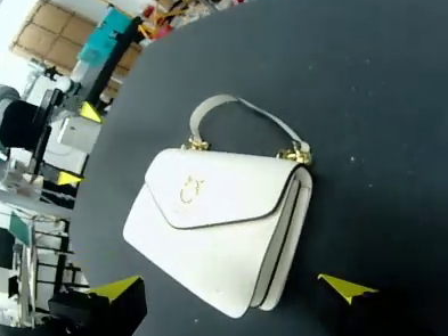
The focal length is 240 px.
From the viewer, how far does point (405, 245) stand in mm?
145

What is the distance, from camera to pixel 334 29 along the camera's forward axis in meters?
0.259

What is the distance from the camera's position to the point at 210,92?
14.65 inches

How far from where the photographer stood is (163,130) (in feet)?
1.393

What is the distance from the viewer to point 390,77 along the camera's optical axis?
0.638ft

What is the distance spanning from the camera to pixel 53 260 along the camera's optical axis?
1.981 meters

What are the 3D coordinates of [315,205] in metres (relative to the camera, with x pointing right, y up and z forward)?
(0.084, -0.034, 0.208)

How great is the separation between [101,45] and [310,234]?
57.99 inches

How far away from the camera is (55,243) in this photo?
204.8 centimetres

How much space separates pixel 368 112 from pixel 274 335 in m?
0.235

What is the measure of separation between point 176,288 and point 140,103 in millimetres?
435

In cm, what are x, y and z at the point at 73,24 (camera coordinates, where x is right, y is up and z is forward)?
(-193.8, 190.7, 226.4)

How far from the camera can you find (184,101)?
412mm

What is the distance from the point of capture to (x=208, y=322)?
233mm

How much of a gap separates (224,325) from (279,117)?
0.240 m

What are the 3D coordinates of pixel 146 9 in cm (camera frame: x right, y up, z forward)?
(-112.3, 231.7, 282.2)

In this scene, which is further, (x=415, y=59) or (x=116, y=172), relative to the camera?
(x=116, y=172)

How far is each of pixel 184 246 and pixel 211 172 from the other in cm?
7.4

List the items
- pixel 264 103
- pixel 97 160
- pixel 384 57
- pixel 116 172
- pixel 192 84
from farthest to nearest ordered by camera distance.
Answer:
1. pixel 97 160
2. pixel 116 172
3. pixel 192 84
4. pixel 264 103
5. pixel 384 57

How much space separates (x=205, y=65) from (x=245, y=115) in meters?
0.175

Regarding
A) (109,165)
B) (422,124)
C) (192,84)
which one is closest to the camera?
(422,124)

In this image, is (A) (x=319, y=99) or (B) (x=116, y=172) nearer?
(A) (x=319, y=99)

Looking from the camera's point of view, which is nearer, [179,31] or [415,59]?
[415,59]
